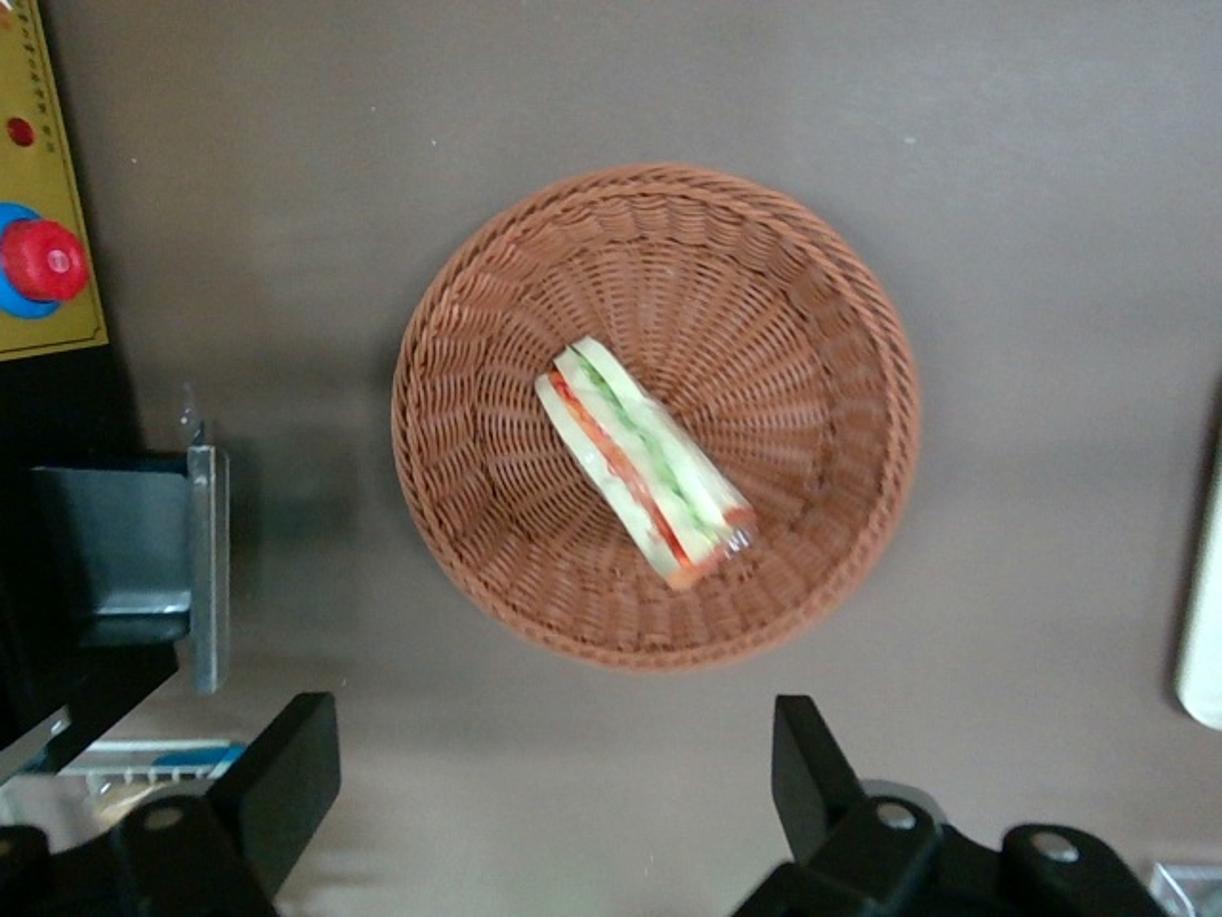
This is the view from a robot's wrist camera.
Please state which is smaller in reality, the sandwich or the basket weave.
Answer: the sandwich
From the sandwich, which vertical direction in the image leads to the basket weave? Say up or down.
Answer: up
